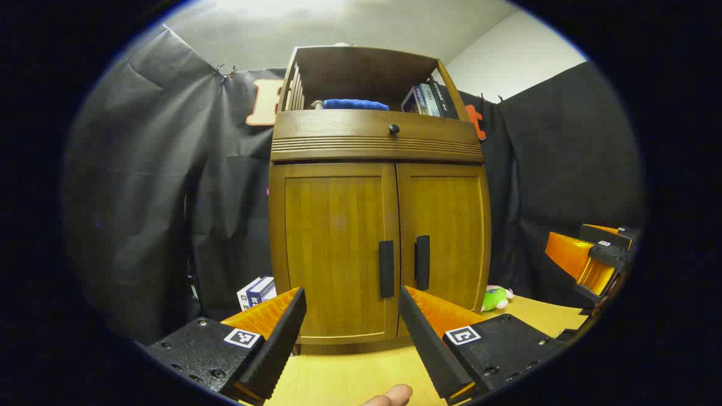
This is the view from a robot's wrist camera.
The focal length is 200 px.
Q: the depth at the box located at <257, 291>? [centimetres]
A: 34.2 cm
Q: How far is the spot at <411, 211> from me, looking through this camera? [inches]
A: 16.3 in
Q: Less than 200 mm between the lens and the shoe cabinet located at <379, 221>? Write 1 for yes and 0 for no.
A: 0
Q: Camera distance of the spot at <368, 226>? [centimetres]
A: 39.6 cm
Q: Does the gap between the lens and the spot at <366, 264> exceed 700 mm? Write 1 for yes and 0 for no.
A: 0
